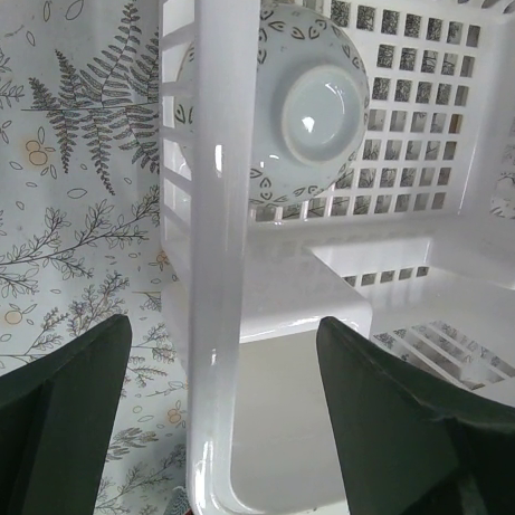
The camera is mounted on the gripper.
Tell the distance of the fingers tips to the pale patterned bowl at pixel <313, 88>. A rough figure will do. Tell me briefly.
The pale patterned bowl at pixel <313, 88> is 130 mm away.
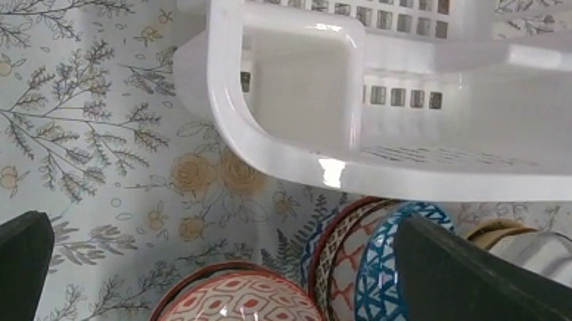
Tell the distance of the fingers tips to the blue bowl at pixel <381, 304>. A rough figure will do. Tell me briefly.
The blue bowl at pixel <381, 304> is 221 mm away.
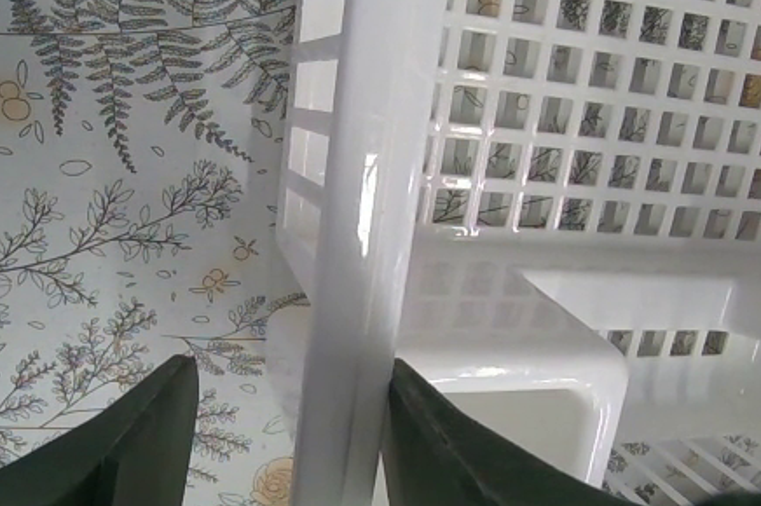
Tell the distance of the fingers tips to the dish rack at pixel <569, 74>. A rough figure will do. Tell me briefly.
The dish rack at pixel <569, 74> is 195 mm away.
